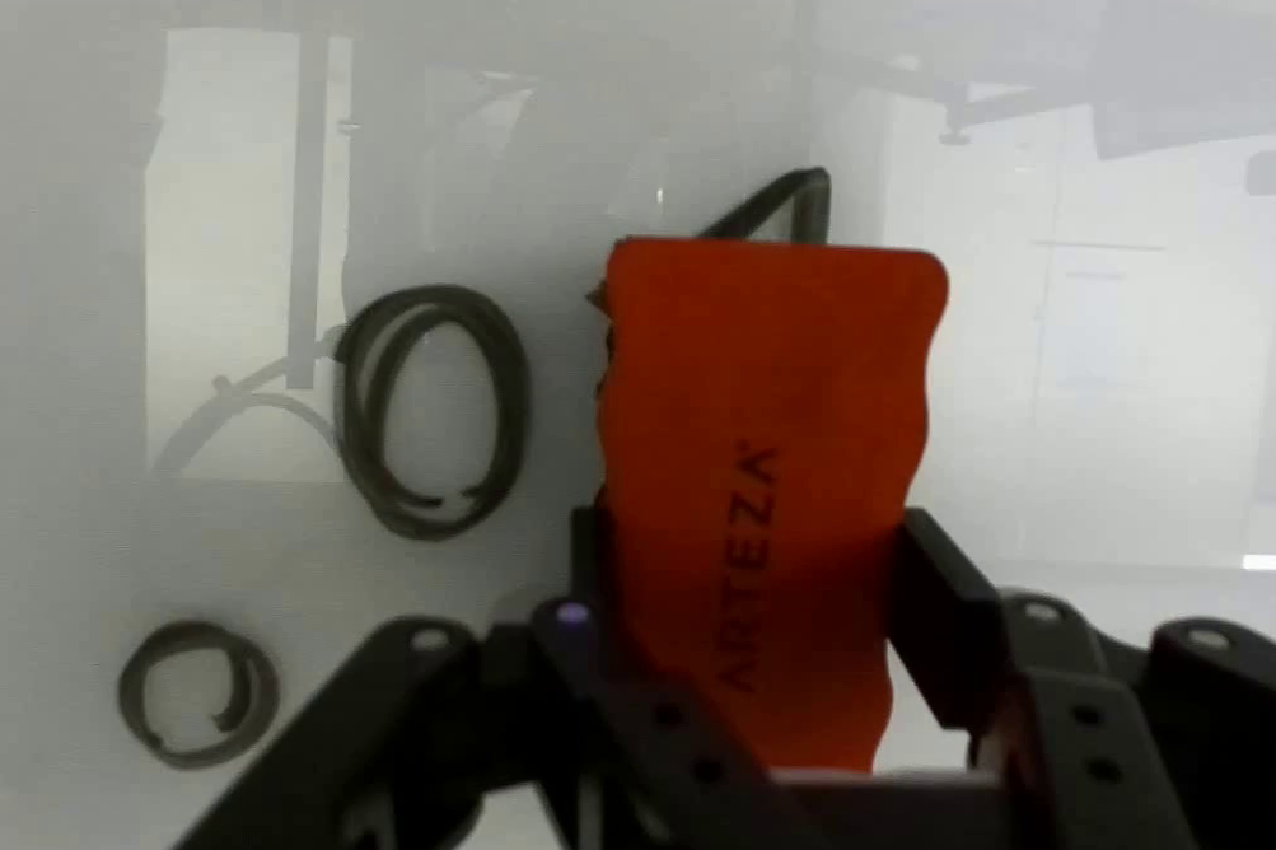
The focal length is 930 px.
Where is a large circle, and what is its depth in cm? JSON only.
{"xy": [513, 395], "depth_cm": 19.2}
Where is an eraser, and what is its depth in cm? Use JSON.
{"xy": [785, 421], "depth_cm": 15.2}
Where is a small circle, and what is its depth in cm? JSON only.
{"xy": [132, 697], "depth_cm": 20.0}
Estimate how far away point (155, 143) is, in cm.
18.2
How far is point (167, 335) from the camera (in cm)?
18.8
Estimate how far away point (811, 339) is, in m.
0.149
